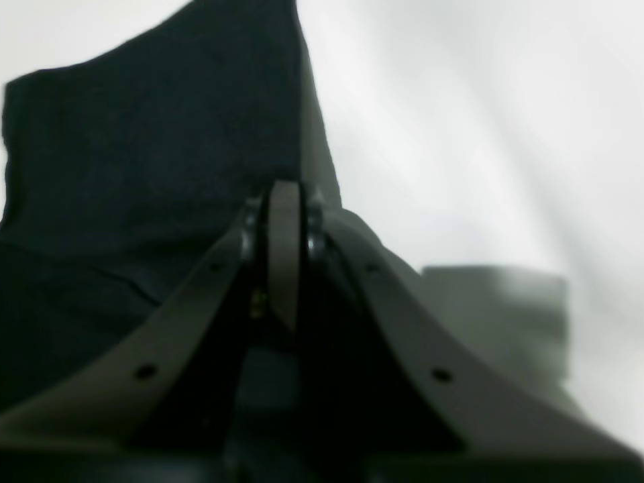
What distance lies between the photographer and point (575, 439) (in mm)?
49

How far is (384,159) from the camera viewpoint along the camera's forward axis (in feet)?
0.579

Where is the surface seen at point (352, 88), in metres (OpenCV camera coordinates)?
(0.014, -0.073, 0.179)

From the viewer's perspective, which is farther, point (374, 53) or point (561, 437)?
point (374, 53)

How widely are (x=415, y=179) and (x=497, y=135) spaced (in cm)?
3.8

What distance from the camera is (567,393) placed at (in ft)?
0.517

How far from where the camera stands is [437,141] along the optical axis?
17.2cm

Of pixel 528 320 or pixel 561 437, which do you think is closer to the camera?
pixel 561 437

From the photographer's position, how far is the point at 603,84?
156 mm

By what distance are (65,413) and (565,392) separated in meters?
0.178

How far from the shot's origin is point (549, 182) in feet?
0.529

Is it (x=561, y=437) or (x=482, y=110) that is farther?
(x=482, y=110)

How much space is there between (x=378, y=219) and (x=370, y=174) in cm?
2.2

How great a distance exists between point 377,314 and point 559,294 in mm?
124

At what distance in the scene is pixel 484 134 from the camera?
16.8 cm

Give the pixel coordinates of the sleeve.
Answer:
(151, 147)

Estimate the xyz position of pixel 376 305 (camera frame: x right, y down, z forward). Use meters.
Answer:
(0.010, 0.013, 0.073)

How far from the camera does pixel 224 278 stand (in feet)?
0.264
